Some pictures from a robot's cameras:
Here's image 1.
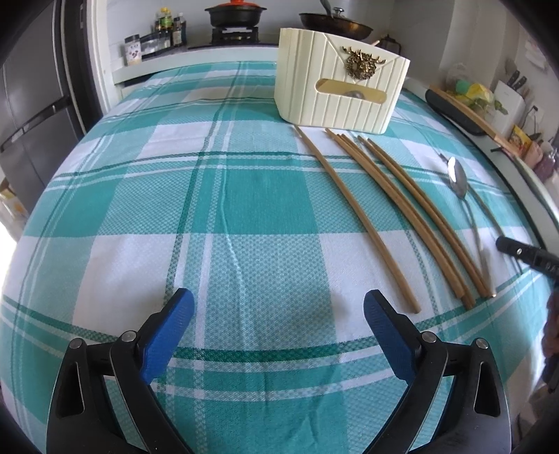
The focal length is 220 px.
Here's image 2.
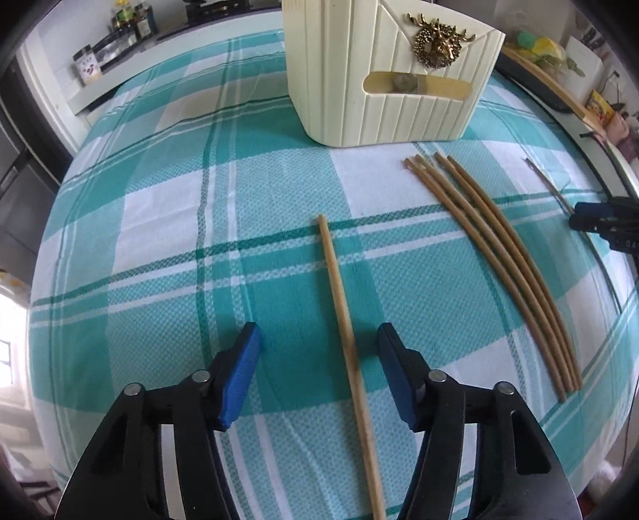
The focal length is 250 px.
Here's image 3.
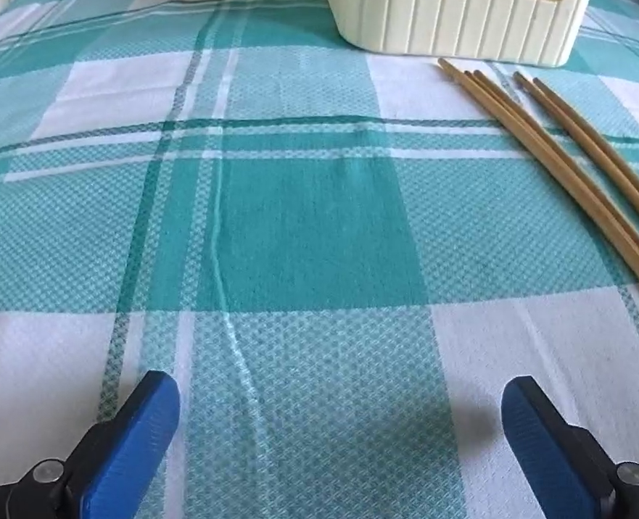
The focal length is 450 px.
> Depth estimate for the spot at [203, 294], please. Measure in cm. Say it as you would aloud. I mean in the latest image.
Fourteen centimetres
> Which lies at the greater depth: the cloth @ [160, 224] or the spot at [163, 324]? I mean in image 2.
The cloth @ [160, 224]
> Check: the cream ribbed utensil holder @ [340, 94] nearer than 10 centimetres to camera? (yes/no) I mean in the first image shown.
No
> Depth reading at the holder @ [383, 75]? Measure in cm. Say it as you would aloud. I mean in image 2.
Twelve centimetres
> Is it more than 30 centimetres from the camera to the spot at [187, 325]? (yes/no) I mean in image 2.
No
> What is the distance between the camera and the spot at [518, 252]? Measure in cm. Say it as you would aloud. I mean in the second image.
Fourteen centimetres
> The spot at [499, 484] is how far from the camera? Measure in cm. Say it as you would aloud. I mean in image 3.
Ten centimetres
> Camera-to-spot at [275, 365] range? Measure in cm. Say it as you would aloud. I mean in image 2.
Twelve centimetres
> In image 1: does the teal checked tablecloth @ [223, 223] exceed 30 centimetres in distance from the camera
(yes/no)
No
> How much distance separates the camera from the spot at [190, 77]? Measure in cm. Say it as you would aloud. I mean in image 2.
Twenty-six centimetres
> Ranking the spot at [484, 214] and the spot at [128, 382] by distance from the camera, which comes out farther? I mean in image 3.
The spot at [484, 214]
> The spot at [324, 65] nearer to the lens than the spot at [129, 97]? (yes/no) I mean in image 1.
Yes
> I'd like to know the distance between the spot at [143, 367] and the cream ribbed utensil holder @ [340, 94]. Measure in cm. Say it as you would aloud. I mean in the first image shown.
Twenty-nine centimetres
